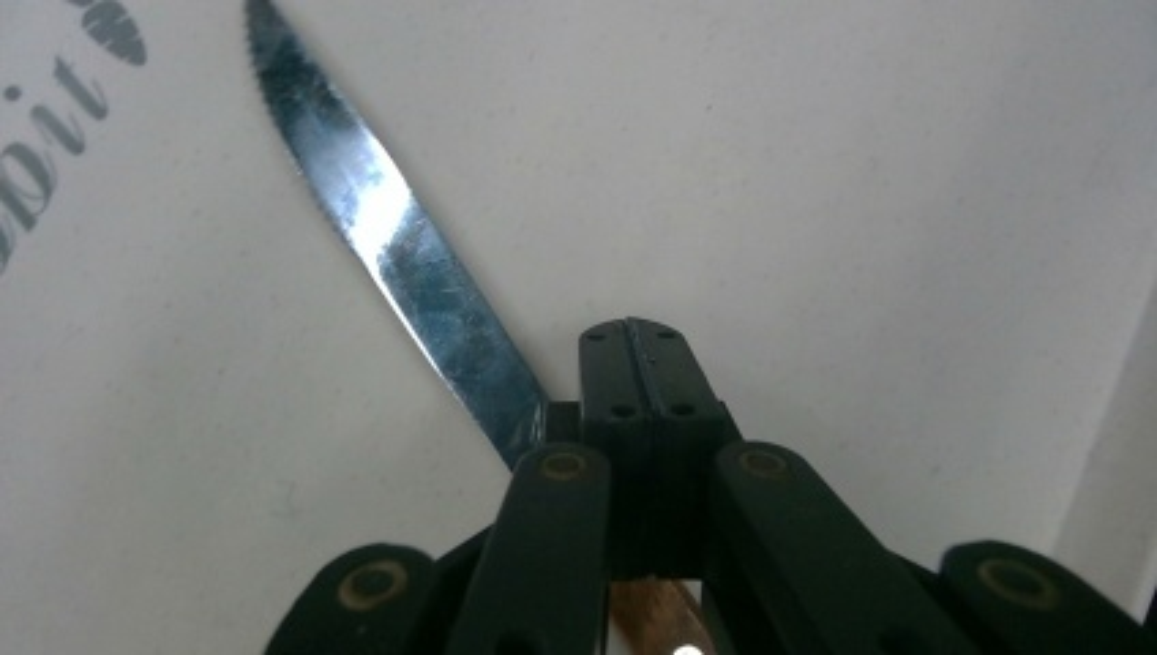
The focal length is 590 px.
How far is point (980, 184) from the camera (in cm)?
12.5
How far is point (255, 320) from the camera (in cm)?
11.0
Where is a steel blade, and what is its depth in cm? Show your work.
Position in the image: (364, 195)
Edge pixels: (354, 251), (419, 205)
Size in pixels = sqrt((419 - 354)**2 + (251 - 205)**2) = 80 px
Actual size ~ 1.5 cm
Depth = focal length * actual size / size in pixels = 590 * 1.5 / 80 = 11.1 cm
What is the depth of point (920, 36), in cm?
12.6
